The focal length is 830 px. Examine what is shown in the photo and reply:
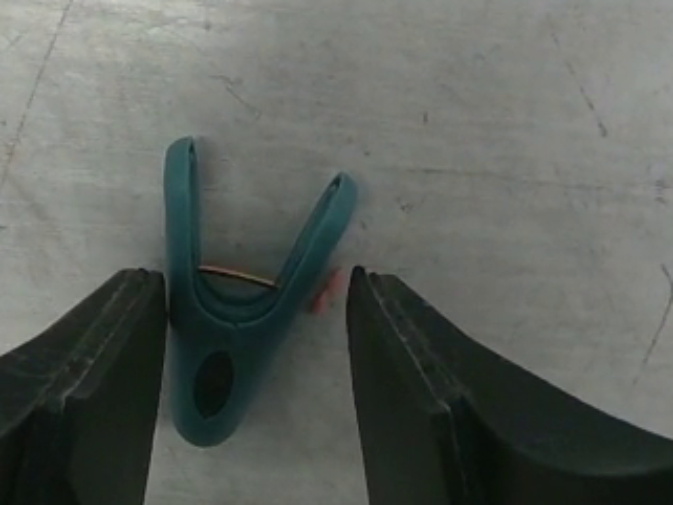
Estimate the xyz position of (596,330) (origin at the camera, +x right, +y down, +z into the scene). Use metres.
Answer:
(0.051, 0.015, 0.171)

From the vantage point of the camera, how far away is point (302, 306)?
0.540 feet

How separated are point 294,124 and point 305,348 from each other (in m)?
0.04

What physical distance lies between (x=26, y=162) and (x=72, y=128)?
0.44 inches

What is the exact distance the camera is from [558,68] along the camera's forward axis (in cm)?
15.8

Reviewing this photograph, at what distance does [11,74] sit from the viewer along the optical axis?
14.9 centimetres

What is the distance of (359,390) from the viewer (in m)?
0.15

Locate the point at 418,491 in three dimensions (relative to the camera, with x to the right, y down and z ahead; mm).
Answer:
(9, 26, 94)

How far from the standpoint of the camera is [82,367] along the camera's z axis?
0.10m

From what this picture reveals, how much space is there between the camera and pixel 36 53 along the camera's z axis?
0.15 metres

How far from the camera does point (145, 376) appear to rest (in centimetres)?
13.3

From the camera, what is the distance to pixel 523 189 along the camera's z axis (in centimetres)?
16.3

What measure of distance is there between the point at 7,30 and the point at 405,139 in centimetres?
7.8

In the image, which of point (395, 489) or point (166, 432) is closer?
point (395, 489)

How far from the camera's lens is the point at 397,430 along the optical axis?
106 millimetres

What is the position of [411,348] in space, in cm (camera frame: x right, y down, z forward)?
(0.9, 1.2, 10.5)

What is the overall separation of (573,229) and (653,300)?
0.02 m

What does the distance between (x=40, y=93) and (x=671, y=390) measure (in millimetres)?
138

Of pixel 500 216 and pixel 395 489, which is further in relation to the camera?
pixel 500 216

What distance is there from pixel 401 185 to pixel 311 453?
2.27 inches
